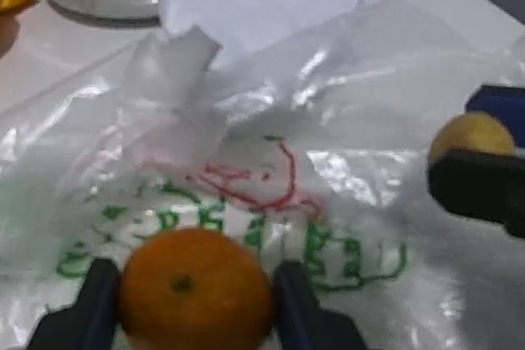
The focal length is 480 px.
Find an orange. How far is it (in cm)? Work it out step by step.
Pixel: (194, 292)
Opposite edges: (119, 305), (272, 305)
Size in the image = 272 − 119 = 153 px
Actual size ≈ 3.7 cm
Depth = focal length × actual size / size in the image = 480 × 3.7 / 153 = 11.6 cm
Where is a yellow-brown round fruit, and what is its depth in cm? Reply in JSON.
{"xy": [474, 132], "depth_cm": 11.0}
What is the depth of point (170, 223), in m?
0.176
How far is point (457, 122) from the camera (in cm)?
11.4
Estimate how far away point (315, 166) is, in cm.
15.7
